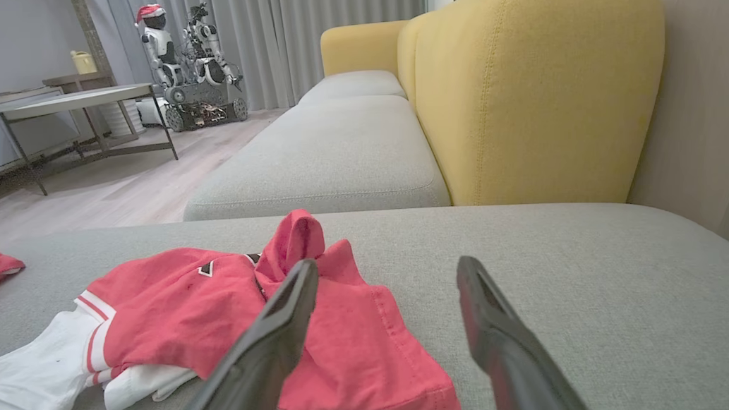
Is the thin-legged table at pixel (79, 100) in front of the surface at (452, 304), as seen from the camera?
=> nope
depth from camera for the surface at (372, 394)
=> 206 millimetres
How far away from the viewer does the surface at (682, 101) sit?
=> 512 millimetres
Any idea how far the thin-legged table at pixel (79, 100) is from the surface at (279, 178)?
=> 1761 millimetres
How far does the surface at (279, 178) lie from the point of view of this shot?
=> 747 millimetres
